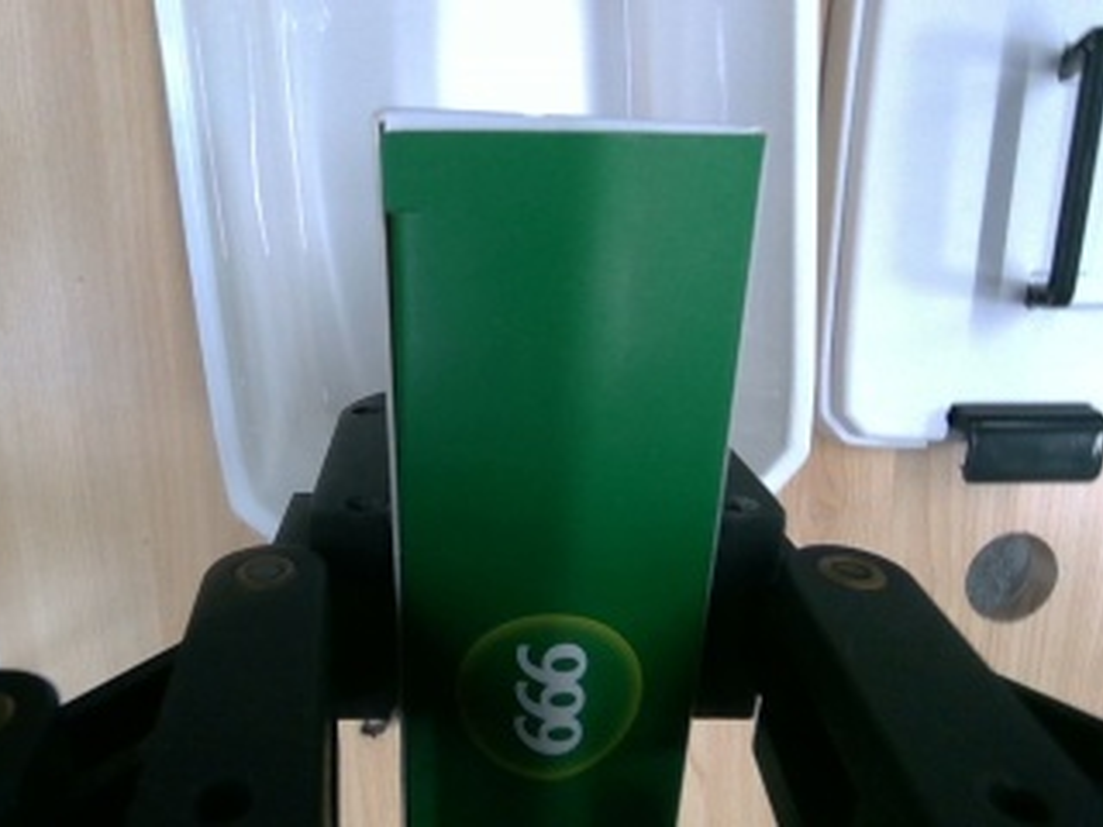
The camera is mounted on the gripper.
Query: Before I do anything, I need to know how wide the round coin-like disc is. Measure in m. Number only.
Result: 0.048
Query: the black handle or the round coin-like disc nearer to camera
Result: black handle
